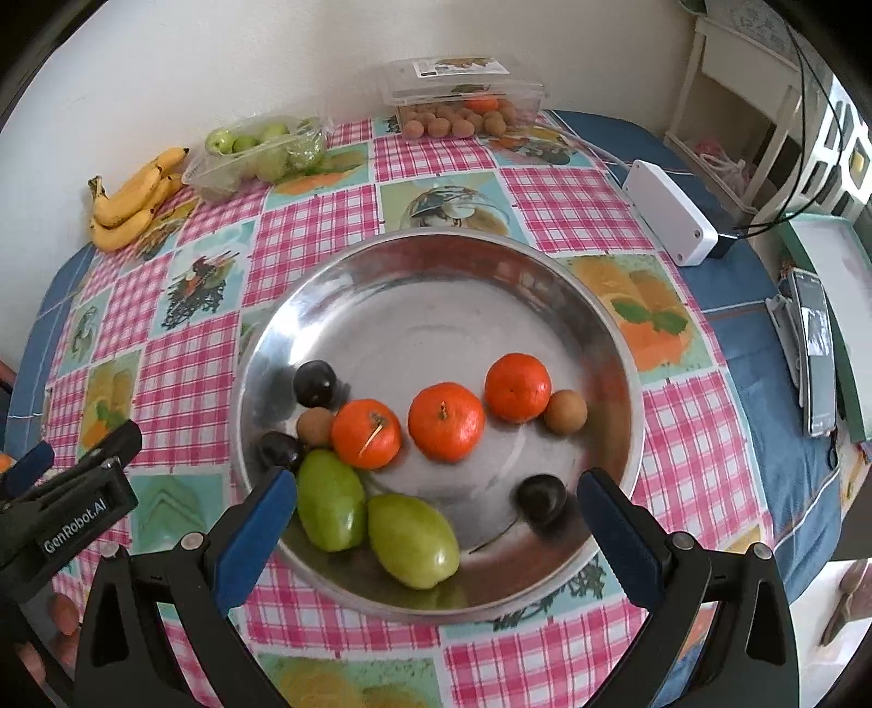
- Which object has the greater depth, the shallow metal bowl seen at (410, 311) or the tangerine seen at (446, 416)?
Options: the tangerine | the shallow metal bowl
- the shallow metal bowl
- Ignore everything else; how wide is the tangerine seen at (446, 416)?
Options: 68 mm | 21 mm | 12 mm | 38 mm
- 38 mm
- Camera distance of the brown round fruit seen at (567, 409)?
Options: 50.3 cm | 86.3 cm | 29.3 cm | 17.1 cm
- 17.1 cm
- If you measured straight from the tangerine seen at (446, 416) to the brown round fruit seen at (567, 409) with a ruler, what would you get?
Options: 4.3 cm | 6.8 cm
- 6.8 cm
